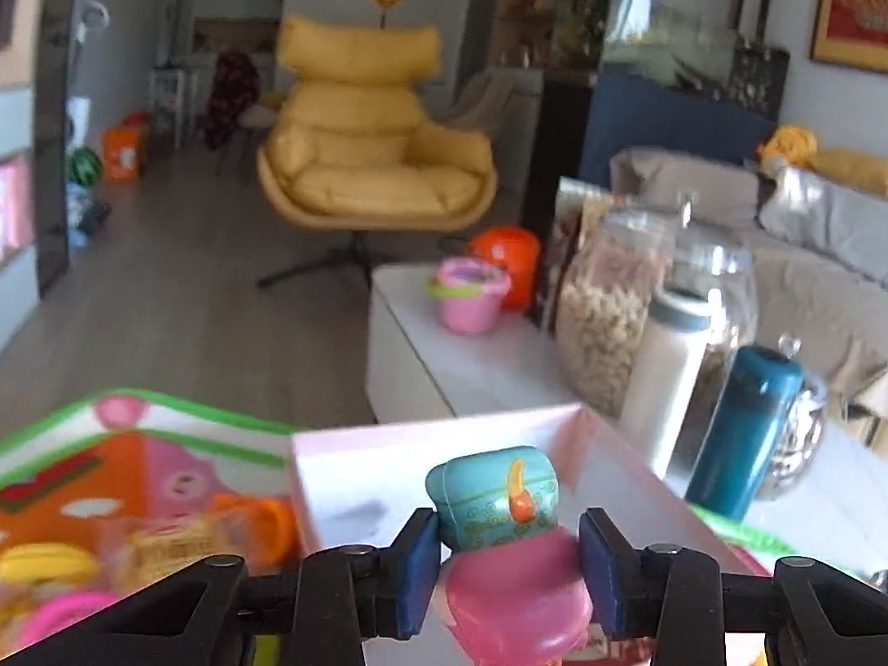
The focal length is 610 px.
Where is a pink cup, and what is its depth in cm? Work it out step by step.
Pixel: (467, 294)
Edge pixels: (455, 333), (476, 258)
Size in the image = sqrt((476 - 455)^2 + (333 - 258)^2) = 78 px
Real size ≈ 12.2 cm
Depth = focal length * real size / size in the image = 610 * 12.2 / 78 = 95.4 cm
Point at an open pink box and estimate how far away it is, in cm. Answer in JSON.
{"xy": [578, 440], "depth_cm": 40.6}
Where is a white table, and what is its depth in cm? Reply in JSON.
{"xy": [421, 342], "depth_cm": 89.9}
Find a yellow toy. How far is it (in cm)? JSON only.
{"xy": [45, 562], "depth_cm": 23.2}
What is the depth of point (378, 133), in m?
2.09
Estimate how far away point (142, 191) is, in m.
3.01
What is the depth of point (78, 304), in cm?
168.7
